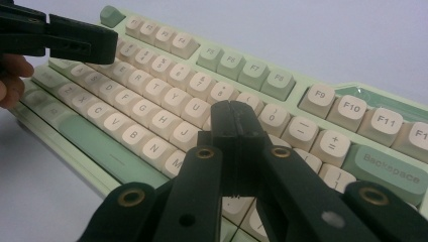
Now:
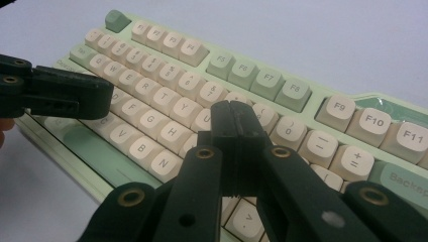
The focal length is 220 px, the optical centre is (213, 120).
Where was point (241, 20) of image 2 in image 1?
[233, 16]
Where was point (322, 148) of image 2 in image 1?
[303, 133]
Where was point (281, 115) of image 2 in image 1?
[265, 103]
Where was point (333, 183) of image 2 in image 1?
[312, 164]
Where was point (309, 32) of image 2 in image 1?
[297, 28]
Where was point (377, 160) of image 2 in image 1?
[353, 144]
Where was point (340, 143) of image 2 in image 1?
[321, 129]
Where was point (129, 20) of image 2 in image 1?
[123, 16]
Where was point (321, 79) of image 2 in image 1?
[308, 71]
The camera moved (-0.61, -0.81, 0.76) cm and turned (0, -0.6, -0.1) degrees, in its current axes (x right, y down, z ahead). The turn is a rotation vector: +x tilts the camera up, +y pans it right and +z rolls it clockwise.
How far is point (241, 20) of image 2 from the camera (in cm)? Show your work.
In image 1: (233, 16)
Lens distortion: small
Without the rotation = (233, 16) rotated by (0, 0.6, 0.1) degrees = (236, 16)
Parallax in x = 236 − 241 = -5 px, too small to triangulate
Estimated depth ≈ 24.9 cm
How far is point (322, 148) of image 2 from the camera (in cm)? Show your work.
In image 1: (303, 133)
Lens distortion: small
Without the rotation = (303, 133) rotated by (0, 0.6, 0.1) degrees = (306, 133)
Parallax in x = 306 − 322 = -16 px
Pixels from centre = 306 − 213 = 93 px
Depth = (focal length × move right − pixels from centre × move ahead) / parallax = (220 × (-0.61) − 93 × 0.76) / (-16) = (-134.2 − 70.68) / (-16) = -204.88 / (-16) = 12.8 cm
